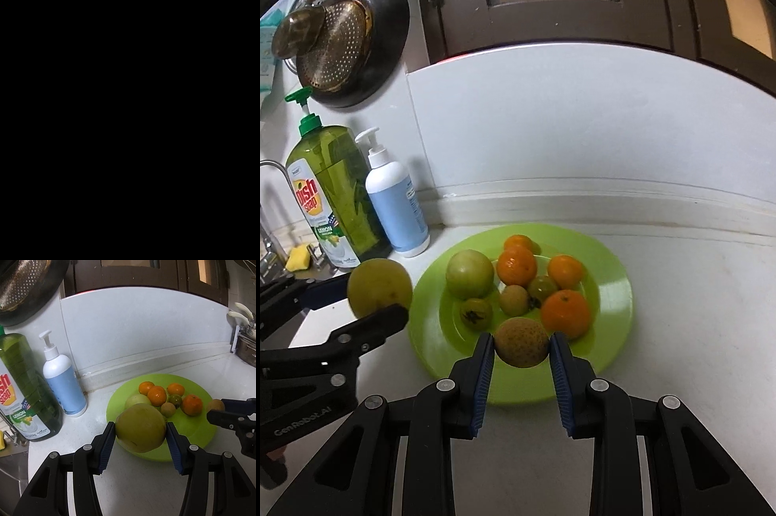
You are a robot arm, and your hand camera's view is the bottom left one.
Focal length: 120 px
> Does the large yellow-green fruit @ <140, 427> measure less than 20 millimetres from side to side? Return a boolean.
false
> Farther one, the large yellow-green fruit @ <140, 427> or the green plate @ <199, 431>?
green plate
